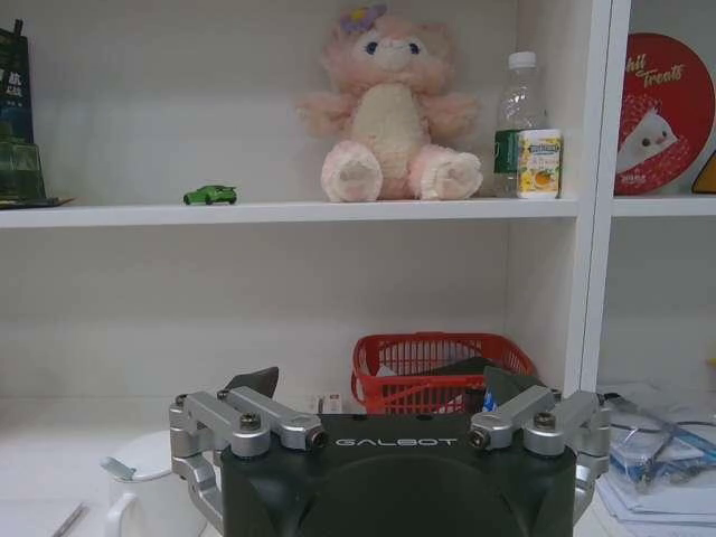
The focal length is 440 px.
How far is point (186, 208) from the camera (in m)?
0.487
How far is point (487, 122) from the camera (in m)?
0.677
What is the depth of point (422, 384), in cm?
57.2
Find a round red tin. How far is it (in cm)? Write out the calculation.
Position in the image: (670, 115)
Edges: (661, 187), (674, 39)
Apparent span = √((674 − 661)² + (187 − 39)²) = 149 px
True span ≈ 19.6 cm
Distance = focal length × true span ÷ apparent span = 440 × 19.6 ÷ 149 = 57.9 cm
